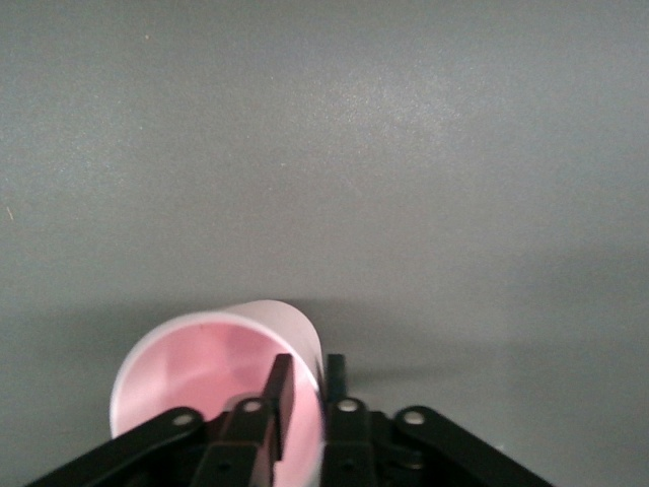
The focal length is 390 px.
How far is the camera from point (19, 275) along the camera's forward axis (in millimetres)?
203

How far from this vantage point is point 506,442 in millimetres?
233

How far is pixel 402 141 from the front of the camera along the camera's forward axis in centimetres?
21.5

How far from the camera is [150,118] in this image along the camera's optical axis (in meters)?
0.203

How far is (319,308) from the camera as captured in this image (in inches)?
8.57

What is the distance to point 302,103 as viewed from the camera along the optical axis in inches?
8.24

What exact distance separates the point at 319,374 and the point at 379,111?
14.0 cm

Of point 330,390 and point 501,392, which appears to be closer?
point 330,390

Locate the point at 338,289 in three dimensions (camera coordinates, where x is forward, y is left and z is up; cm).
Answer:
(21.8, -0.6, -2.5)

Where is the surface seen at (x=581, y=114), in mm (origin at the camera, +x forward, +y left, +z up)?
(223, -146, 75)

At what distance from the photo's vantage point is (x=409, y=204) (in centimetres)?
21.8

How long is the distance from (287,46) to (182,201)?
0.326 feet

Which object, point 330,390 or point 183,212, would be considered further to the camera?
point 183,212

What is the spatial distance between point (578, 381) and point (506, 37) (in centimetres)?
20.5

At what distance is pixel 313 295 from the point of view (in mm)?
217

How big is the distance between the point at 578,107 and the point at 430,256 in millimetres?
121

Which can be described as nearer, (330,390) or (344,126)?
(330,390)
